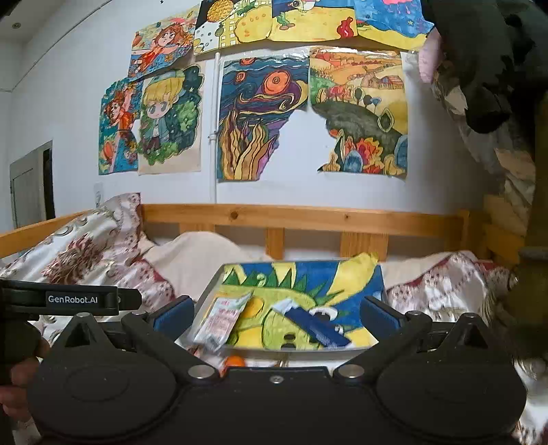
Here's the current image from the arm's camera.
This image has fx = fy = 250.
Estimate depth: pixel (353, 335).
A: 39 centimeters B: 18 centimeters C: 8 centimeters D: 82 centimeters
A

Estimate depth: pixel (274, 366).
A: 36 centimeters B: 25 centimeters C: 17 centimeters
A

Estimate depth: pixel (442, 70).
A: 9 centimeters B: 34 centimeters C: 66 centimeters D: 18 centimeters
B

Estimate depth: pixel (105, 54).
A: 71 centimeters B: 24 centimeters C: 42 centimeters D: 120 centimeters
A

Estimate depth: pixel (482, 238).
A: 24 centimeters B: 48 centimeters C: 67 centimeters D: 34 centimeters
B

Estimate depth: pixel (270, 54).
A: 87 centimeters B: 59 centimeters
B

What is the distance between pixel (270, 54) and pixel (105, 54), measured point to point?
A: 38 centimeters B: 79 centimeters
B

